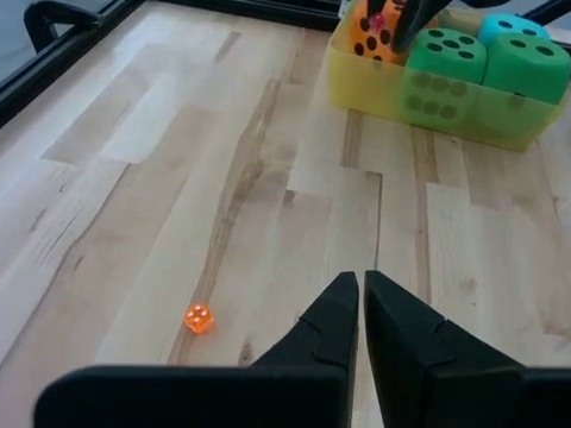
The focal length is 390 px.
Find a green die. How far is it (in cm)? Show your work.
Location: (449, 54)
Endpoints: (414, 44), (485, 62)
Size in pixels = √((485 − 414)² + (62 − 44)²) = 73 px
True size ≈ 7.4 cm
Depth = focal length × true size / size in pixels = 390 × 7.4 / 73 = 39.5 cm
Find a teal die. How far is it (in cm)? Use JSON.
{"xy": [499, 24], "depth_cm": 45.2}
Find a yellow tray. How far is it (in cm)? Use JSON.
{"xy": [504, 120], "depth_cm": 40.6}
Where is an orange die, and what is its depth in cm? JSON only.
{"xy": [198, 319], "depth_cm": 25.5}
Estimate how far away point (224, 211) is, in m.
0.33
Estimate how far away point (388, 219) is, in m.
0.34
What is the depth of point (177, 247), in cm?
30.0
